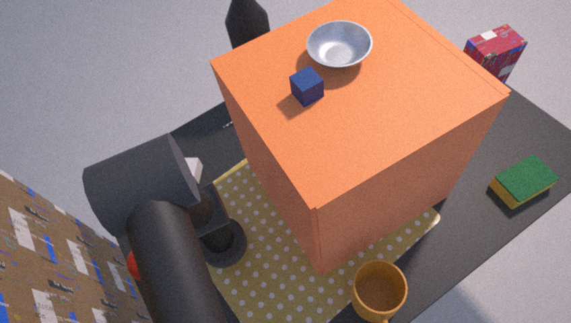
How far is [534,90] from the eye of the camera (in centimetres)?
165.1

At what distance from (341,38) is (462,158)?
27.5cm

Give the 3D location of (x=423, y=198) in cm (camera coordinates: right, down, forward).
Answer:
(24.6, 6.6, 68.3)

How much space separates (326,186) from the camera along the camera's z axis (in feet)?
1.534

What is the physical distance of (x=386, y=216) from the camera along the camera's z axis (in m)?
0.644

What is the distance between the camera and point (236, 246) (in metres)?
0.739

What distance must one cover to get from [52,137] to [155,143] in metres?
1.765

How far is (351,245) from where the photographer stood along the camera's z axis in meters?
0.670

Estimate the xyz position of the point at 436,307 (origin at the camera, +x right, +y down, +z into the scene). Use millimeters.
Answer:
(498, 483, 1261)

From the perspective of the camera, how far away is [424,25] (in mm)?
587

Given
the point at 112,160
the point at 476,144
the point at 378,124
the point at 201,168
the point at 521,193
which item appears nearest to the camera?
the point at 112,160

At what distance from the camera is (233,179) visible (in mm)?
855

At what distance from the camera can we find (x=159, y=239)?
32.4 centimetres

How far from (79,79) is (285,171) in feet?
6.223

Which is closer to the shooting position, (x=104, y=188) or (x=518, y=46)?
(x=104, y=188)

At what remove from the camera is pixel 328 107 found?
52.8 centimetres

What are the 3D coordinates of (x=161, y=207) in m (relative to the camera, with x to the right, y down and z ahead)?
(-0.109, 0.040, 0.334)

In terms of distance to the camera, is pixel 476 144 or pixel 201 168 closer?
pixel 476 144

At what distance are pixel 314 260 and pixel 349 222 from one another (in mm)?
152

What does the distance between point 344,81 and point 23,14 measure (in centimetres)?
256.7

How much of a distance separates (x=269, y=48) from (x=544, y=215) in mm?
1287

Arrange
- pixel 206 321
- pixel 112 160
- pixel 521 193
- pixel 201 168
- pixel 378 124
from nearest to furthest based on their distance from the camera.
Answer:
pixel 206 321 < pixel 112 160 < pixel 378 124 < pixel 521 193 < pixel 201 168
